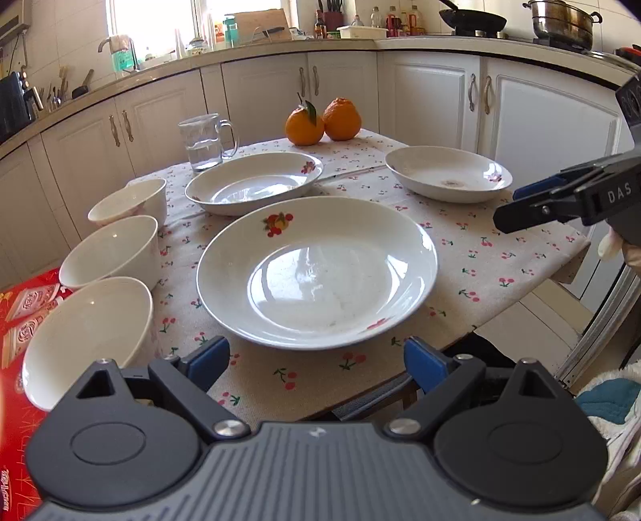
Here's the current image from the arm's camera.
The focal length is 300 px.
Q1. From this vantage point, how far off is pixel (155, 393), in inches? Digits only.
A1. 3.1

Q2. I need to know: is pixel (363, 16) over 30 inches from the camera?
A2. yep

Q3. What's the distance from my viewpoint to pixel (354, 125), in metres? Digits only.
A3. 0.564

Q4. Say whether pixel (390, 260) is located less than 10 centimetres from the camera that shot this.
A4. nope

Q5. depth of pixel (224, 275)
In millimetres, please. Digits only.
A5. 227

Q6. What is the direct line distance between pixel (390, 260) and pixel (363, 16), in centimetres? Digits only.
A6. 169.1

